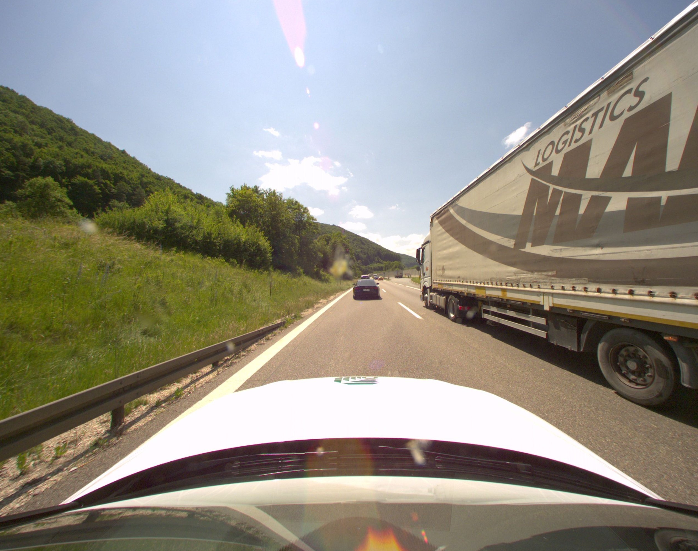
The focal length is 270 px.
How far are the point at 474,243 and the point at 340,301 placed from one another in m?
11.8

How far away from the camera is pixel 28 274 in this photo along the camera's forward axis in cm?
676

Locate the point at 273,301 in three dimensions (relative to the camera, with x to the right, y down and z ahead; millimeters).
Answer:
(-4637, 1597, 16482)

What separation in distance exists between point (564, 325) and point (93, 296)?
10.9 meters

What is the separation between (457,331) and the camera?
287 inches

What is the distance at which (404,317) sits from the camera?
983 centimetres

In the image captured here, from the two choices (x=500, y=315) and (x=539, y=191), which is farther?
(x=500, y=315)

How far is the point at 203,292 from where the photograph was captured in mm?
12084

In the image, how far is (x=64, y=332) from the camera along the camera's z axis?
5.85 metres

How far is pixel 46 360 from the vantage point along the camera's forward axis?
4.67 m

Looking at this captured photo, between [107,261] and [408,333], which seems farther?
[107,261]

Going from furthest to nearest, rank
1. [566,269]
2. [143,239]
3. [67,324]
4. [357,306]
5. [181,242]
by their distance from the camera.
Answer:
[181,242], [143,239], [357,306], [67,324], [566,269]

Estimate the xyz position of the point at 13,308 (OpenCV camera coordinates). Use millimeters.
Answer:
(-6915, 675, 5631)

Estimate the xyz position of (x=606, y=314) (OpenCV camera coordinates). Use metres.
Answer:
(3.29, 0.50, 3.38)

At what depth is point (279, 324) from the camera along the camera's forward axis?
8.61m

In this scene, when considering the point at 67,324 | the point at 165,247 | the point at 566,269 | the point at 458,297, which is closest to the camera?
the point at 566,269

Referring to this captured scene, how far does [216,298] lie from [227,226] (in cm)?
1628

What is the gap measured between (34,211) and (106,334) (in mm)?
68818

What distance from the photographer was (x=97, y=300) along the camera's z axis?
723 cm

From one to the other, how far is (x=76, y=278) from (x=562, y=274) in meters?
11.6

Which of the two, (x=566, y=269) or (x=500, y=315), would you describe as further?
(x=500, y=315)

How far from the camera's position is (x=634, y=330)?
3.38 meters

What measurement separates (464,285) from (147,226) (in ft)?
74.5
